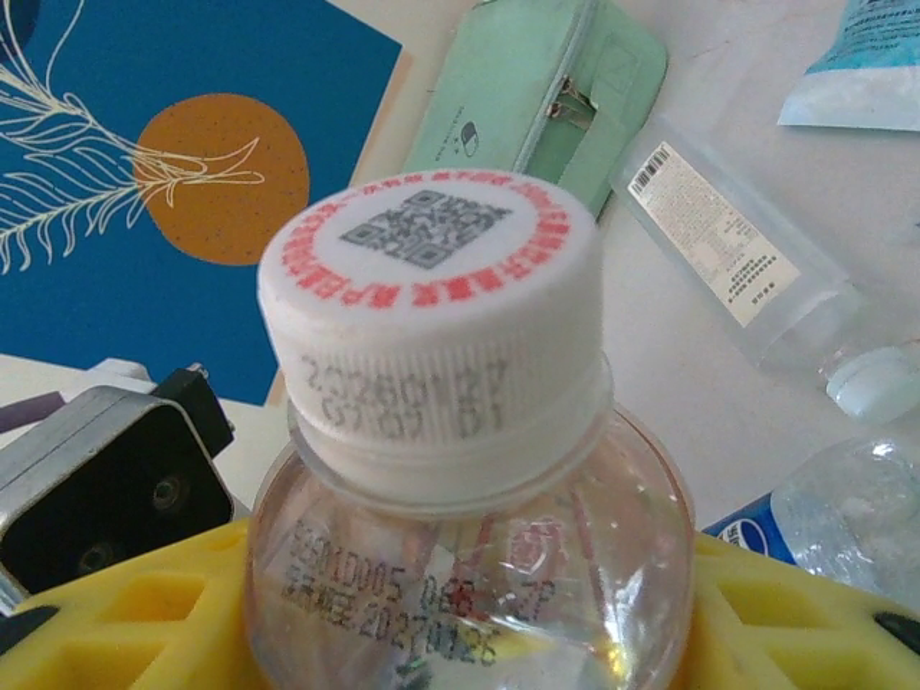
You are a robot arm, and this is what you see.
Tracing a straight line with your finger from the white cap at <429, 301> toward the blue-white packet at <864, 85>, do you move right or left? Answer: right
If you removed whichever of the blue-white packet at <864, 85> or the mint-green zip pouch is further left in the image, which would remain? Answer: the blue-white packet
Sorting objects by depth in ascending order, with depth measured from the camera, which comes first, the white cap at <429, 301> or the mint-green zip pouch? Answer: the white cap
